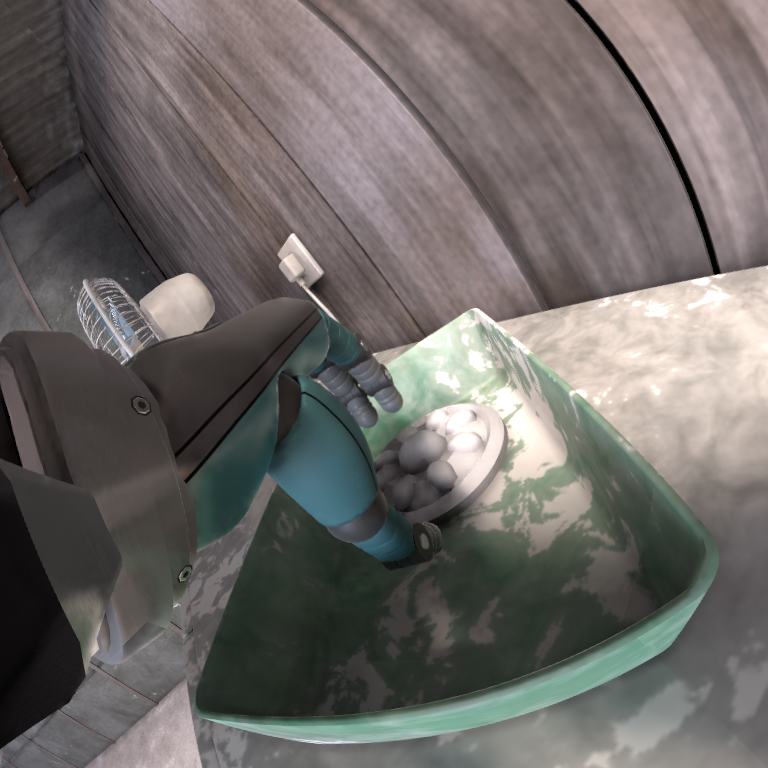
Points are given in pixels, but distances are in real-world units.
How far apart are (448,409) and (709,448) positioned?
0.179m

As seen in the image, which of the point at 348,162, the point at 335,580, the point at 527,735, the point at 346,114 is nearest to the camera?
the point at 527,735

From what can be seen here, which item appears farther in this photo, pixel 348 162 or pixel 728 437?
pixel 348 162

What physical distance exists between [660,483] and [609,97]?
0.249 meters

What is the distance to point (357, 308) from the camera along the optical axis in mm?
550

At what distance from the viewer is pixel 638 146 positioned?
158mm

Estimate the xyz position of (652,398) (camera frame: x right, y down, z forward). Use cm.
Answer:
(14.1, 0.8, 14.7)

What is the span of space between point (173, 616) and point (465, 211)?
208.0cm

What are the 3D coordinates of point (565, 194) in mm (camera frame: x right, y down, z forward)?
(144, -151, 226)

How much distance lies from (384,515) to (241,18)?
1.749ft

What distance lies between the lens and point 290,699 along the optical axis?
0.360ft

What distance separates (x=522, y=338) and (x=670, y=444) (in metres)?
0.192

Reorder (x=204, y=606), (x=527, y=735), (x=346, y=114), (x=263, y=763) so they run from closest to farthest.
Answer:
(x=527, y=735)
(x=263, y=763)
(x=204, y=606)
(x=346, y=114)

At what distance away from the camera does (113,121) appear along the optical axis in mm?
658

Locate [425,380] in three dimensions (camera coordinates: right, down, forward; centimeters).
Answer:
(3.2, -0.3, 27.4)

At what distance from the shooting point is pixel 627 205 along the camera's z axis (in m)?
0.196

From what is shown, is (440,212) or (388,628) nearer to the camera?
(388,628)

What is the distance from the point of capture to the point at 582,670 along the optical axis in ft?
0.148

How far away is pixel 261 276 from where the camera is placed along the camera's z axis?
2.310 ft

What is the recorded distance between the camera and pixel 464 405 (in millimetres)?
244

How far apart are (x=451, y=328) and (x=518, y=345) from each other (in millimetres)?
102

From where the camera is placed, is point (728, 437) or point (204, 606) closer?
point (728, 437)

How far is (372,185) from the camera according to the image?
1.138 ft
